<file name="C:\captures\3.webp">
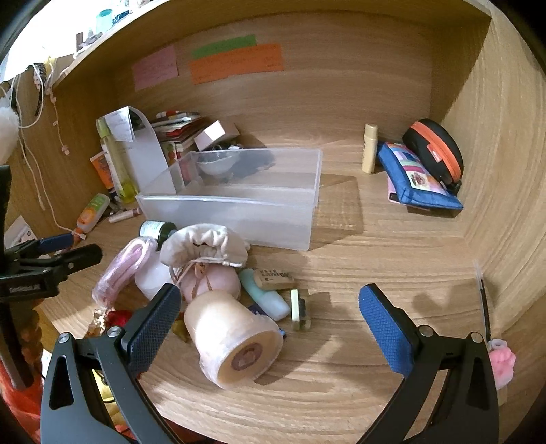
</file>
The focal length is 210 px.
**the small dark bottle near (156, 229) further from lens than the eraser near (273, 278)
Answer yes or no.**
yes

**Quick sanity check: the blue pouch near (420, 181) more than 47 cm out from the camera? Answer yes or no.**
no

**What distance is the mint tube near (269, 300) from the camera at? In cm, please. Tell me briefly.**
Its depth is about 20.0 cm.

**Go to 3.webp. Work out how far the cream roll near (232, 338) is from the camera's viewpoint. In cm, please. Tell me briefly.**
Approximately 12.3 cm.

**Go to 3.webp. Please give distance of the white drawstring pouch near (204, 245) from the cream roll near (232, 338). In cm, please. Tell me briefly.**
Roughly 9.4 cm.

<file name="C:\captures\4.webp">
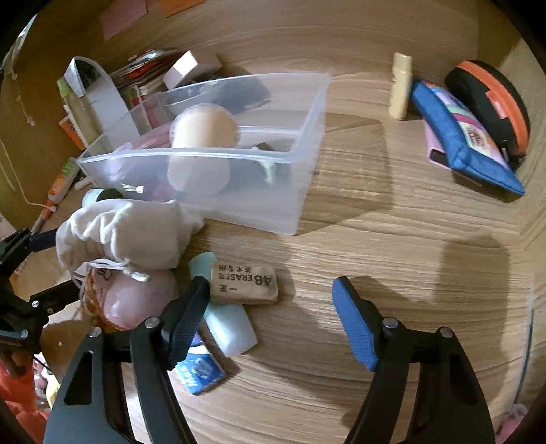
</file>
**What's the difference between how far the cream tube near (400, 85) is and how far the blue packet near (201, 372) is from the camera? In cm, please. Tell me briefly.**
The gap is 9.4 cm.

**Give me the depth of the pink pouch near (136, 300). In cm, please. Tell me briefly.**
It's 10.1 cm away.

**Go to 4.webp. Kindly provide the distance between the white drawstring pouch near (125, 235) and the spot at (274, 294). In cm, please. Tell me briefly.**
roughly 8.9 cm

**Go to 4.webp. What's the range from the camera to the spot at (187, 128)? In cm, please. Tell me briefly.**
I'd estimate 16.0 cm.

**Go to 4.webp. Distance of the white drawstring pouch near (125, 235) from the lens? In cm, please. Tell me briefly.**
About 8.8 cm from the camera.

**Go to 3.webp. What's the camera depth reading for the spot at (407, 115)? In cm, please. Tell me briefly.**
Approximately 33.1 cm.

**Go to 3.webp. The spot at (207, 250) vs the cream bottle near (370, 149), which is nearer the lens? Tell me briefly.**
The spot at (207, 250), I think.

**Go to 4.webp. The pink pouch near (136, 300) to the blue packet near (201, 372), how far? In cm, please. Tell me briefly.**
Estimated: 5.7 cm.

